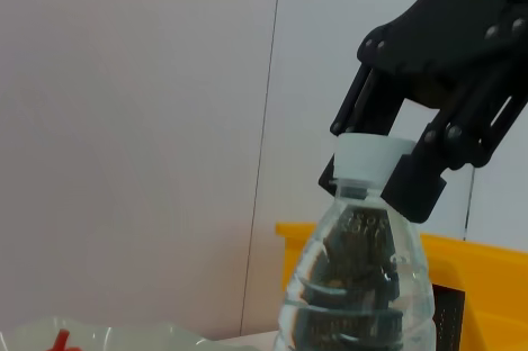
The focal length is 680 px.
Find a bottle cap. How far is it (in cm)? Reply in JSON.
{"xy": [366, 156], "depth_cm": 26.2}
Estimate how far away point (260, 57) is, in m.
0.655
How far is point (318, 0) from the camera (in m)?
0.699
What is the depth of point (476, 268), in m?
0.606
